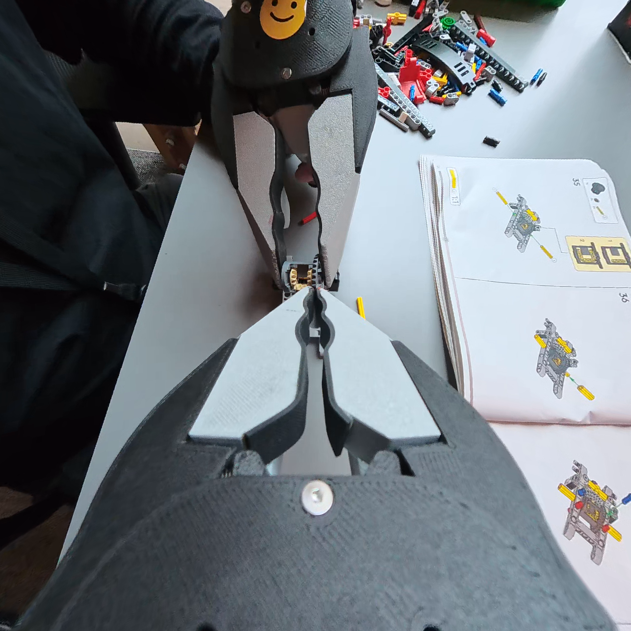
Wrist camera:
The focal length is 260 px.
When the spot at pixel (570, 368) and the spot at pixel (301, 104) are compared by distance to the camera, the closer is the spot at pixel (301, 104).
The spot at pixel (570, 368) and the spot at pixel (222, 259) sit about 12 inches from each other.
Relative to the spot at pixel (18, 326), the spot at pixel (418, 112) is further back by 4 inches.
